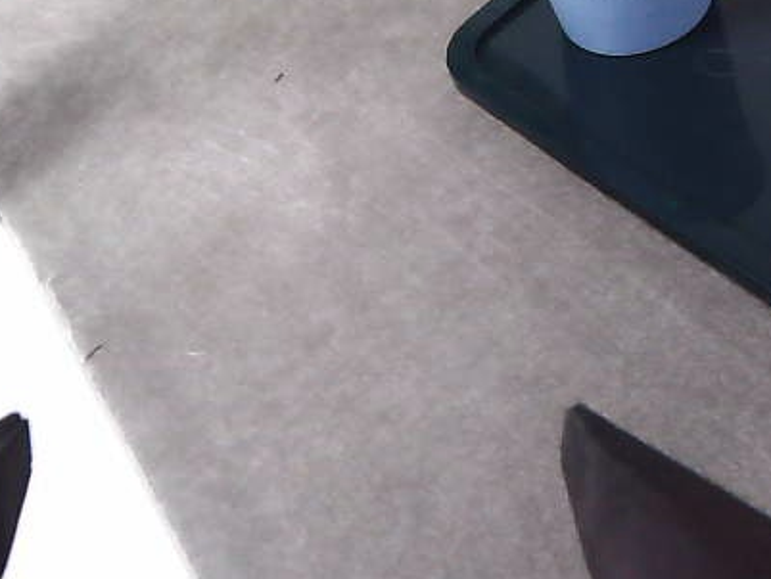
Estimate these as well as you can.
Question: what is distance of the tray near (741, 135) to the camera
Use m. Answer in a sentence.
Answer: The depth is 0.291 meters.

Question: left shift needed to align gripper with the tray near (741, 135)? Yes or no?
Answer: no

